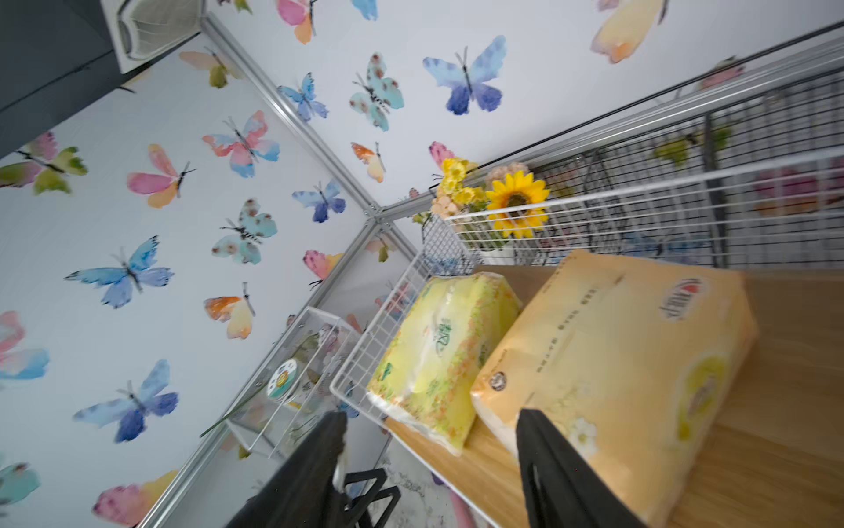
Align with the peach box @ (611, 347): left or right? Reply in plain English.
=> I'd say right.
Tell me whether the jaws would still fall short of the peach box @ (611, 347) once pushed 10 cm along their axis.
=> no
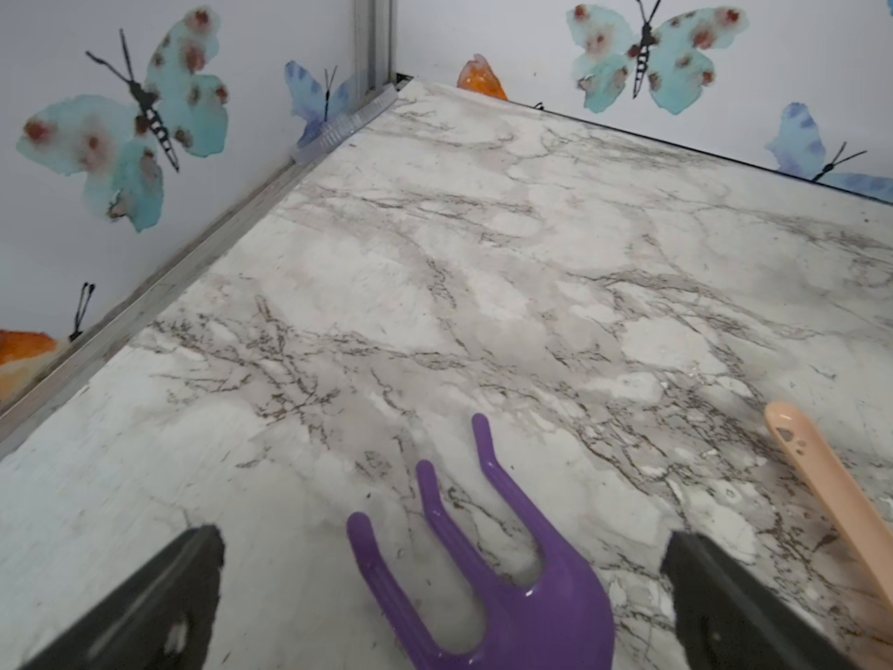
Align with the purple hand rake @ (498, 616): left or right? Reply in plain English.
=> I'd say right.
Tell me whether the jaws would still fall short of the purple hand rake @ (498, 616) once pushed 1 cm along their axis.
=> yes
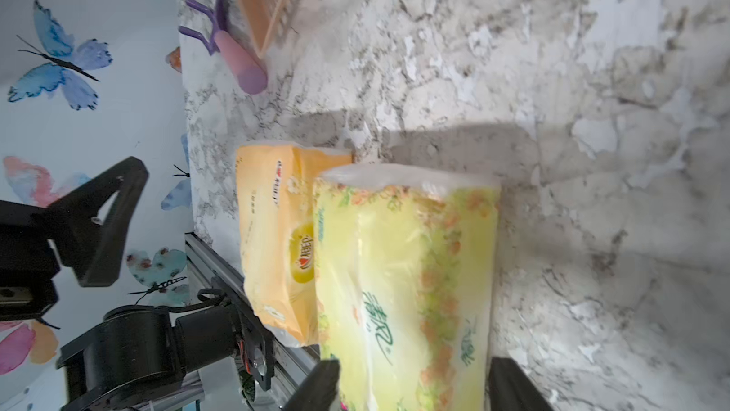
Tell me whether the jaws would still fall short of the yellow-green pack @ (407, 285) once pushed 5 cm along their axis.
=> no
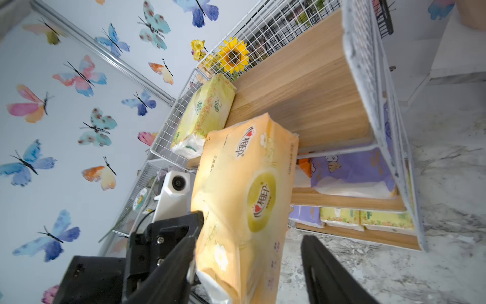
Tell me whether the jaws would still fall short of the lilac pack @ (305, 213) once pushed 15 cm along their axis.
=> yes
